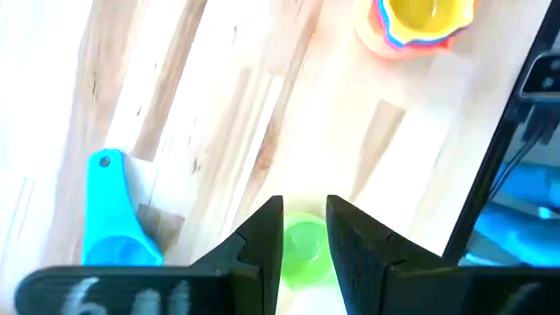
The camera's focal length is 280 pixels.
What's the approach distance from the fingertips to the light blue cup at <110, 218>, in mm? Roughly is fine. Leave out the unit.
109
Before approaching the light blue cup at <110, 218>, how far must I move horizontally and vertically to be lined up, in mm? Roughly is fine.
left 155, down 72
